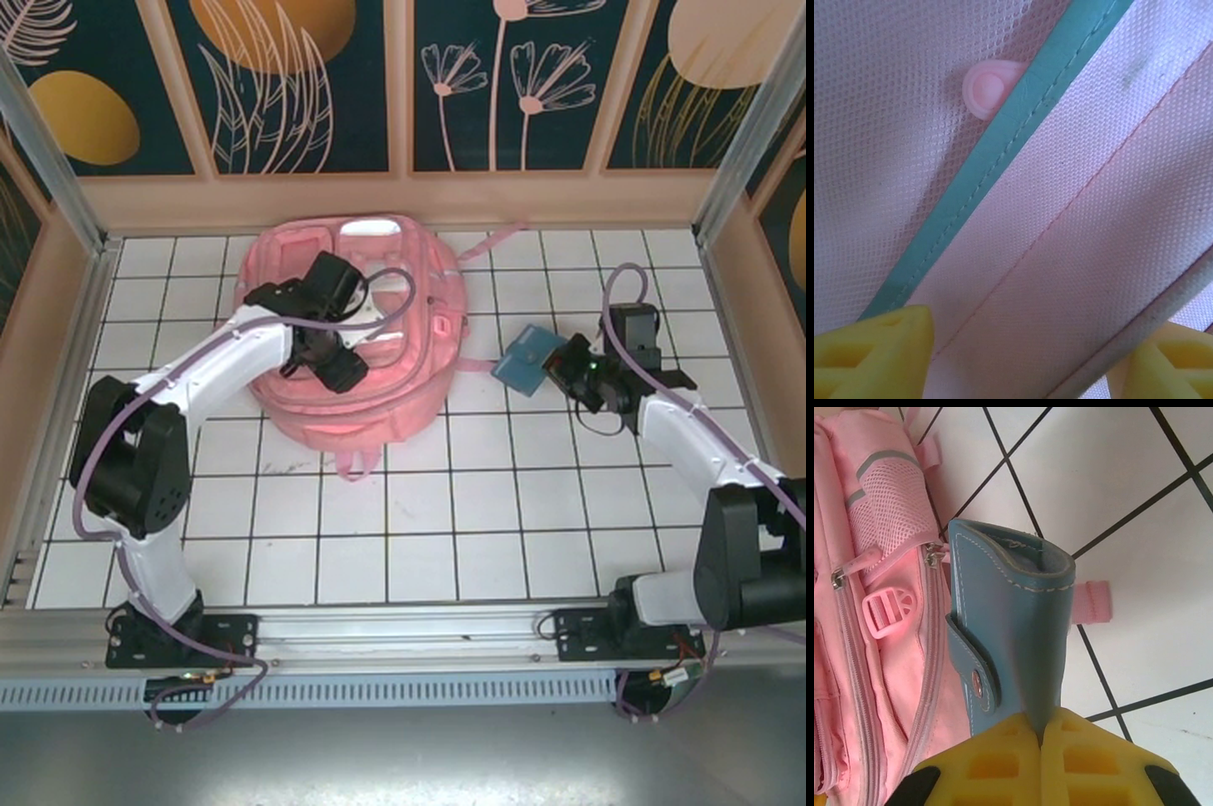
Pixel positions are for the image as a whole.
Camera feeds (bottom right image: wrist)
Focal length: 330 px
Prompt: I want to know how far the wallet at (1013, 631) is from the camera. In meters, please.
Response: 0.081 meters.

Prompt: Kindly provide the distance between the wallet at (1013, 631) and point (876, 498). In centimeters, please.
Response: 22.7 centimeters.

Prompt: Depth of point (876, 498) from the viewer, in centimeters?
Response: 26.0 centimeters.

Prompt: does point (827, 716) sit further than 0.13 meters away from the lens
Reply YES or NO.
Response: YES.

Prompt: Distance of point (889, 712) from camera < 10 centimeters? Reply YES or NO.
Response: NO.

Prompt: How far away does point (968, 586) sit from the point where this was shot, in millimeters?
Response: 111 millimeters.

